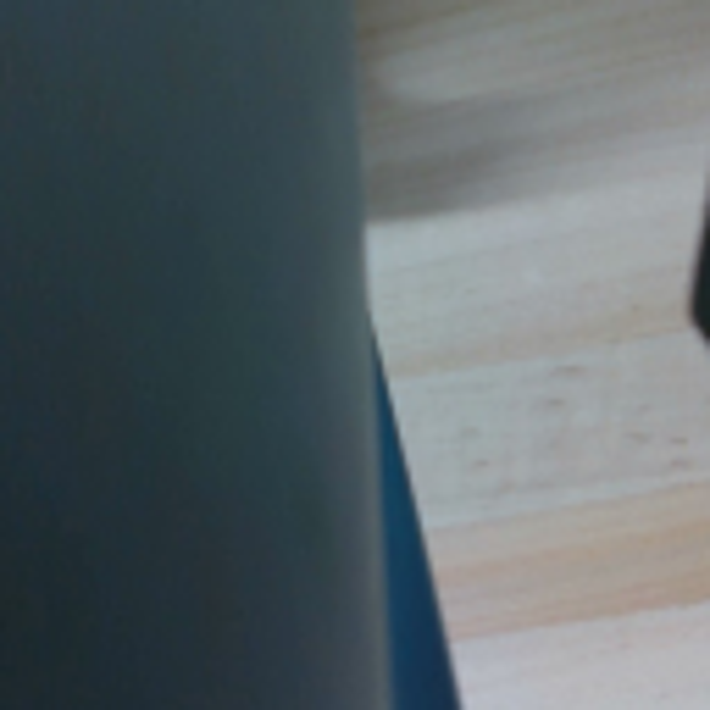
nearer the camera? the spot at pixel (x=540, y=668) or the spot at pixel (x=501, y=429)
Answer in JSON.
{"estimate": "spot at pixel (x=501, y=429)"}
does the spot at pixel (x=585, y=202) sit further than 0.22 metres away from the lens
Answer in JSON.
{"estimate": false}
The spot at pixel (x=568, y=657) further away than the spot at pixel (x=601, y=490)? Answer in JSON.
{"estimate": true}
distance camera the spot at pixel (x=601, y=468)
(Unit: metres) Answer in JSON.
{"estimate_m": 0.155}
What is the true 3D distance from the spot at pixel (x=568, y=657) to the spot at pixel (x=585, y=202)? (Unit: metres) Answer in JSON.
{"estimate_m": 0.105}
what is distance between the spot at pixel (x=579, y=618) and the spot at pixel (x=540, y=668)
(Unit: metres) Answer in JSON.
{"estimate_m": 0.018}
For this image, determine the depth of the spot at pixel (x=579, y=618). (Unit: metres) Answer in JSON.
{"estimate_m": 0.179}
